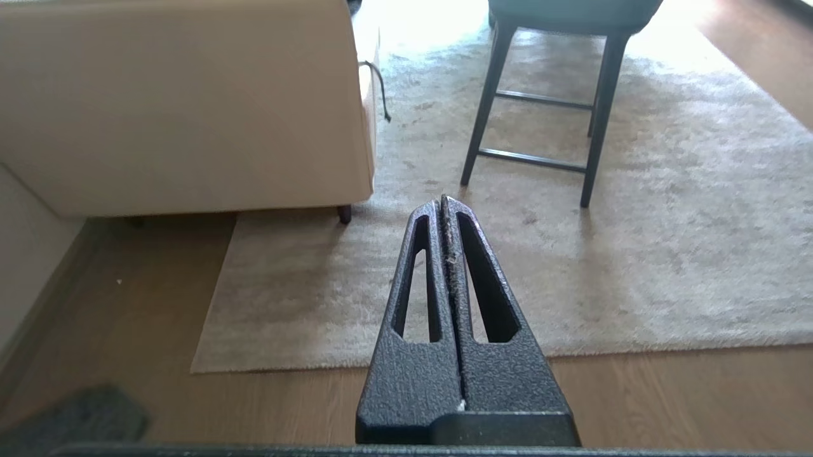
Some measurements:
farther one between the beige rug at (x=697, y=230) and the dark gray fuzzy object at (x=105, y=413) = The beige rug
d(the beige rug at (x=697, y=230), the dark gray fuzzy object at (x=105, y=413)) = 1.586 meters
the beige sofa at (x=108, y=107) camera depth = 0.839 meters
